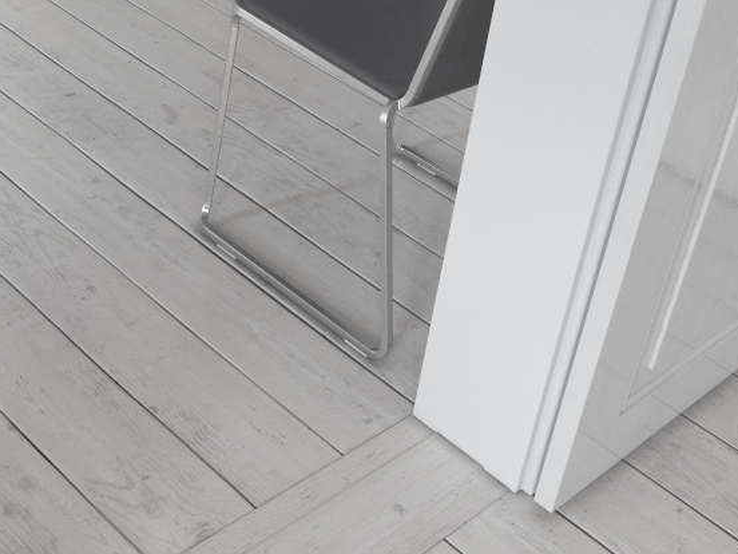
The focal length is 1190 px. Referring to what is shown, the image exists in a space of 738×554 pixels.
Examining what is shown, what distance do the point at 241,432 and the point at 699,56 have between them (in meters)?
0.89

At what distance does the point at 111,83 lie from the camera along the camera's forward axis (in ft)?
8.76

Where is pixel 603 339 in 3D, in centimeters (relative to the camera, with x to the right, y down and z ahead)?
(30, 8, 154)

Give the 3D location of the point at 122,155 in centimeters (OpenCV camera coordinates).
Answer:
(-50, -25, 242)

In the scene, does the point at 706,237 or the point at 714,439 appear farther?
the point at 714,439

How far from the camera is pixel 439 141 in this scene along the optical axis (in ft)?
8.69

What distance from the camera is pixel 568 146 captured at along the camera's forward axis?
1485 millimetres

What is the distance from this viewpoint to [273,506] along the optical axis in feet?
5.57

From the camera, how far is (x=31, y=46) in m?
2.78

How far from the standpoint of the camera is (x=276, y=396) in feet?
6.21

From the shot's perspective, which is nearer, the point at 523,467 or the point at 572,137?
the point at 572,137

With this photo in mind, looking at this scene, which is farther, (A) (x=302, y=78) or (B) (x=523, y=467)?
(A) (x=302, y=78)

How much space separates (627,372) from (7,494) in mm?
877

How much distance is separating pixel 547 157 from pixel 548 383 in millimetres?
339

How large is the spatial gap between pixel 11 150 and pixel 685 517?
147 centimetres

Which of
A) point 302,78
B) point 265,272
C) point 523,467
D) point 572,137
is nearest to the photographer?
point 572,137

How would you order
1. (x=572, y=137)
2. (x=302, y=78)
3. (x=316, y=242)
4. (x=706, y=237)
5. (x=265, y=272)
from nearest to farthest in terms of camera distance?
(x=572, y=137)
(x=706, y=237)
(x=265, y=272)
(x=316, y=242)
(x=302, y=78)

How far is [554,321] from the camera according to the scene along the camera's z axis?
5.27 ft

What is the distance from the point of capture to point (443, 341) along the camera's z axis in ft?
5.85

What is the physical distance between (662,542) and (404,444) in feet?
1.34

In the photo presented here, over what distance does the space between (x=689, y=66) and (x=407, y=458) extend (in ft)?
2.53

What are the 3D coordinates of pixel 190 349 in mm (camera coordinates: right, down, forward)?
(-292, 119, 1955)

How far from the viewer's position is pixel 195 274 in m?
2.12
